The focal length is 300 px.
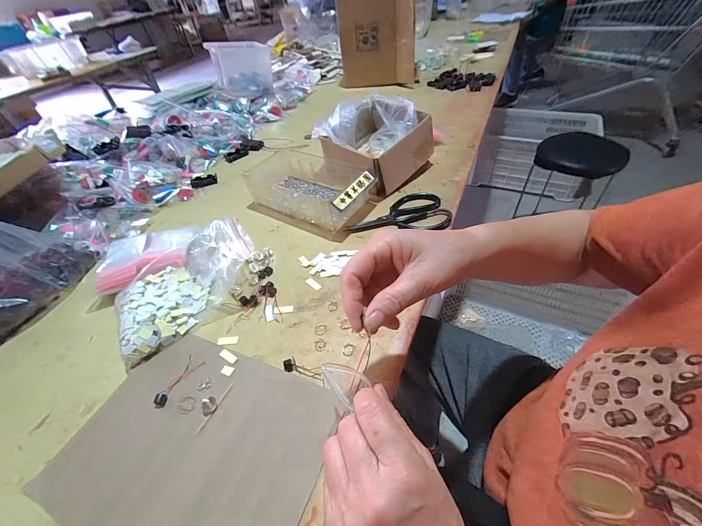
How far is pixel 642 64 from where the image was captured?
5.884 ft

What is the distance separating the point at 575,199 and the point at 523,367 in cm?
156.2

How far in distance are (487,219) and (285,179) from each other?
1.440m

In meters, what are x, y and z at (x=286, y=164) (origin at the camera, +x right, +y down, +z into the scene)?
(-0.143, -0.217, 0.655)

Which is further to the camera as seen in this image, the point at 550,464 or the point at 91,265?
the point at 91,265

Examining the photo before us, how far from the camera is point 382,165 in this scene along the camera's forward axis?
0.563m

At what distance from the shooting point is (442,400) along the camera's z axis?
22.73 inches

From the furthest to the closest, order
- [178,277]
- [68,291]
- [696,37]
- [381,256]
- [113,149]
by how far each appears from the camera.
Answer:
1. [696,37]
2. [113,149]
3. [68,291]
4. [178,277]
5. [381,256]

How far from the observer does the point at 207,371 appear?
1.223ft

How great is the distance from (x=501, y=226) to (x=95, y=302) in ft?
1.991

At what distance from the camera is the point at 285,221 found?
1.892 ft

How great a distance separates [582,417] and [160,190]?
32.11 inches

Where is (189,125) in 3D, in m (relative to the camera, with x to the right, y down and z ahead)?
(-0.434, -0.369, 0.793)

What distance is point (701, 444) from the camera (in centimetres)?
17.6

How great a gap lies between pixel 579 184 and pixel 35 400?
2.112 m

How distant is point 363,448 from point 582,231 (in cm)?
32.3

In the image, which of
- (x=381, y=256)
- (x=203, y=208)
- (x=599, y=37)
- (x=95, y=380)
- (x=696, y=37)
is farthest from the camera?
(x=599, y=37)

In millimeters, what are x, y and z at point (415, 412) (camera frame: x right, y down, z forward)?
(170, 397, 785)

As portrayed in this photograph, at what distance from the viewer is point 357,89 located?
3.595 feet

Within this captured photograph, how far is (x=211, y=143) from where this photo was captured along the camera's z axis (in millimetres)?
799

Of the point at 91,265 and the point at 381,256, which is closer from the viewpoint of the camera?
the point at 381,256

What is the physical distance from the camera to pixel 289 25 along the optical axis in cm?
157.7

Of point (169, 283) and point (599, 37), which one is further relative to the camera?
point (599, 37)
